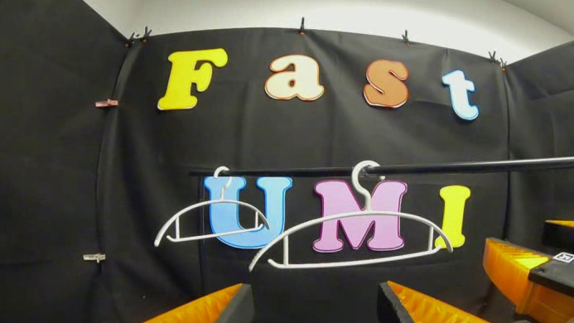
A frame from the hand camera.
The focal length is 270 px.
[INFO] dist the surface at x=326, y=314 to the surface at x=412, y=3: 1877 mm.
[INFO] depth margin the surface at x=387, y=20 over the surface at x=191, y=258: 205 mm.
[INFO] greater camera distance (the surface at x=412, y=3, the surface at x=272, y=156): The surface at x=412, y=3.
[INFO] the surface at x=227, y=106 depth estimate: 1029 mm.
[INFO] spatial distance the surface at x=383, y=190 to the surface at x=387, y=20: 1006 mm.
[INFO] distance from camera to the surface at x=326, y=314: 867 mm.
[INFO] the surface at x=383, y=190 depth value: 937 mm.
